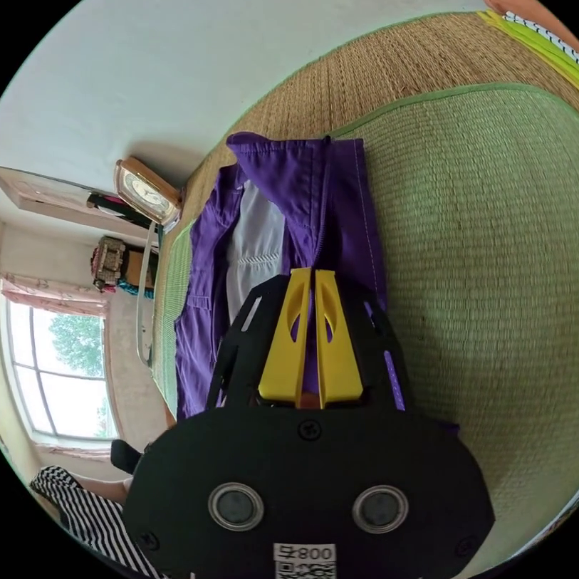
depth of the spot at pixel (315,212)	14 centimetres
the spot at pixel (186,145) vs the spot at pixel (435,381) closest	The spot at pixel (435,381)
d(the spot at pixel (394,254), the spot at pixel (186,145))	68 centimetres
measured depth of the spot at pixel (436,199)	11 centimetres
